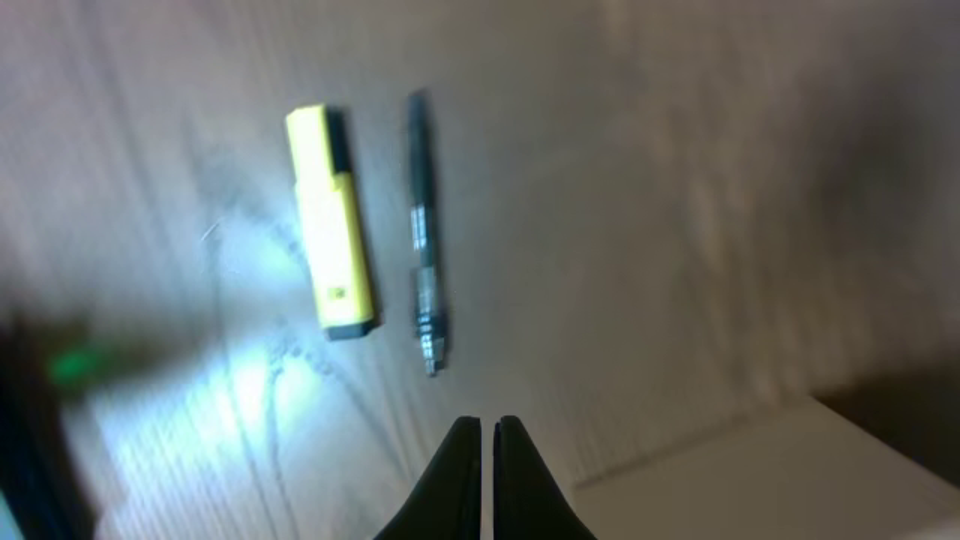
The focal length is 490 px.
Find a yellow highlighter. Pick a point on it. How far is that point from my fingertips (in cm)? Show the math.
Where the fingertips would meet: pixel (478, 443), depth ≈ 9.5 cm
Yellow highlighter: pixel (315, 122), depth ≈ 23.3 cm
Ahead = object depth - fingertip depth = 23.3 - 9.5 = 13.8 cm
Right of the fingertips ≈ -8.0 cm
Down from the fingertips ≈ -10.5 cm
Straight-line distance = √(ahead² + right² + down²) = √(13.8² + (-8.0)² + (-10.5)²) = 19.1 cm
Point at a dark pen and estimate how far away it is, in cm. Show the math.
Location: (431, 312)
Edges: (422, 92), (432, 375)
Size in pixels = √((432 - 422)² + (375 - 92)²) = 283 px
Physical size ≈ 14.5 cm
Distance from the camera = focal length × physical size / size in pixels = 490 × 14.5 / 283 = 25.1 cm
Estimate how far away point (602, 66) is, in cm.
23.3
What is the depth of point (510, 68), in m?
0.236
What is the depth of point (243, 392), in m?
0.270
